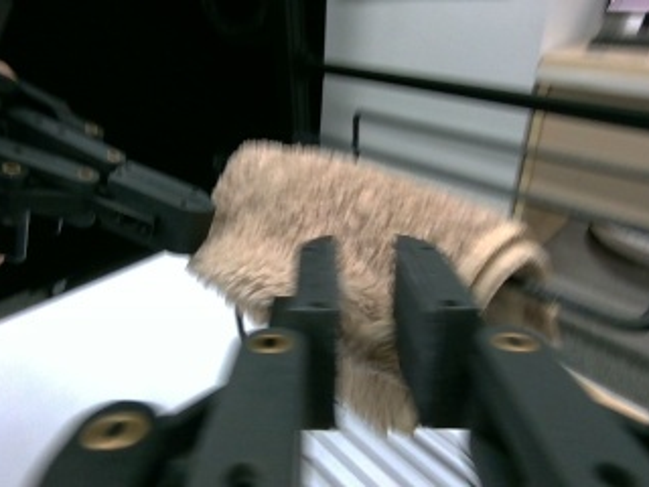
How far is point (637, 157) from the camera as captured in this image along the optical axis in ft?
3.72

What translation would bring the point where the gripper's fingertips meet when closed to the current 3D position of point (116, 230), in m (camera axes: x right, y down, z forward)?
(-0.087, -0.011, 0.053)

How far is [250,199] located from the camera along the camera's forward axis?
0.18m

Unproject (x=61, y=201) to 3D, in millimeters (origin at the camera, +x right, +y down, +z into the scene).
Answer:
(-93, -15, 156)

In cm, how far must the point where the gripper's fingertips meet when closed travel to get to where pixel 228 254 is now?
7.5

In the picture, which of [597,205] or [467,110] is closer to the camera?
[597,205]

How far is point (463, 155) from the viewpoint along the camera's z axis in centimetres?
146.7

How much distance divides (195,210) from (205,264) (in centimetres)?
2.3

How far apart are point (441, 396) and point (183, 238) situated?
0.393 ft

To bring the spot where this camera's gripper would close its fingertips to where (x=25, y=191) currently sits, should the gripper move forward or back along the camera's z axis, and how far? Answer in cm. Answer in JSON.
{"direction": "forward", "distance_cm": 3.6}

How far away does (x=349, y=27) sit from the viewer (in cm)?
157.3

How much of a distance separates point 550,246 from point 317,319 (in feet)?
6.09

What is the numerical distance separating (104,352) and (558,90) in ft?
4.04

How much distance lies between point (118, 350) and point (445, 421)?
0.47m

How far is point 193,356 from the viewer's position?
1.515 feet

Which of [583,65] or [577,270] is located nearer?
[583,65]

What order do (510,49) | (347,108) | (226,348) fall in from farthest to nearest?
(347,108), (510,49), (226,348)

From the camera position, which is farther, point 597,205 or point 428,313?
point 597,205

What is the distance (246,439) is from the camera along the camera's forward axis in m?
0.05

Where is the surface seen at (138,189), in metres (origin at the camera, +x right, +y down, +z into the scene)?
(-0.067, -0.019, 0.160)

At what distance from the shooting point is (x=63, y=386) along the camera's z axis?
1.420 feet

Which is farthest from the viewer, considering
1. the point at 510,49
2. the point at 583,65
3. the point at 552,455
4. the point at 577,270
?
the point at 577,270

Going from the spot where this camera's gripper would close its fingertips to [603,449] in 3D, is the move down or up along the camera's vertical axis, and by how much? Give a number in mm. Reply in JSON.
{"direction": "down", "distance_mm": 16}

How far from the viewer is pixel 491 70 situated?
1.27m

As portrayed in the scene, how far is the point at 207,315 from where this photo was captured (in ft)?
1.70

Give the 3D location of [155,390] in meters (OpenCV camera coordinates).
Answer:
(-0.163, 0.142, 0.424)

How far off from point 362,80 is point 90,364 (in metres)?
1.08
